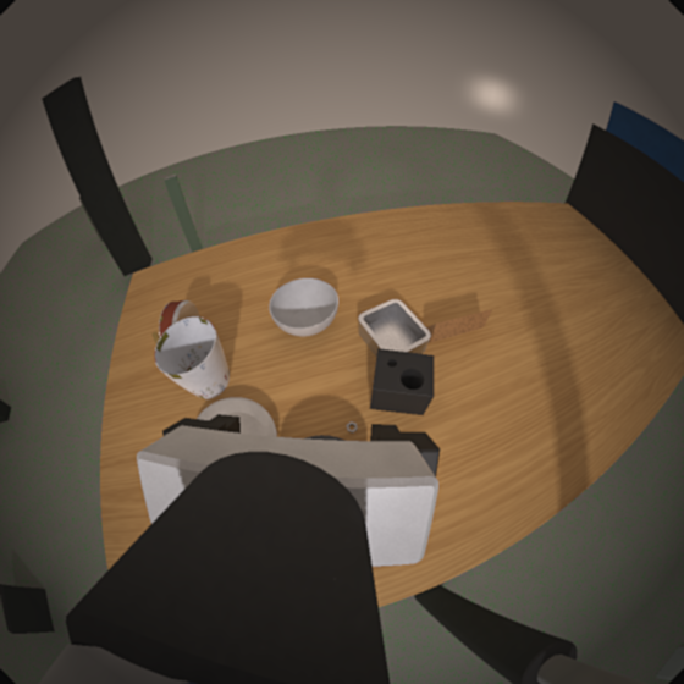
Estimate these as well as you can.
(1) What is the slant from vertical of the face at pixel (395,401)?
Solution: 0 degrees
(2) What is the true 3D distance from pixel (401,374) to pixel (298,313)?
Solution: 21 centimeters
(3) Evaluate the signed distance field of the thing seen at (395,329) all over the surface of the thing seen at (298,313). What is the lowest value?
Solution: 3 centimeters
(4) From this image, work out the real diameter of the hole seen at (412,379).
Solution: 3 centimeters
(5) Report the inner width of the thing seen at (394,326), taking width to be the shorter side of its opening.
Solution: 7 centimeters
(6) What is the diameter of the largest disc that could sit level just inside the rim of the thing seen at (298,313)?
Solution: 10 centimeters
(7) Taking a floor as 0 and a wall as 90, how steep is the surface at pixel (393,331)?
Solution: 0 degrees
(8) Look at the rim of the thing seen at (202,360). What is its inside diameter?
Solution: 9 centimeters
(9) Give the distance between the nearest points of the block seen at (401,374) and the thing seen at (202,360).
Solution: 20 centimeters
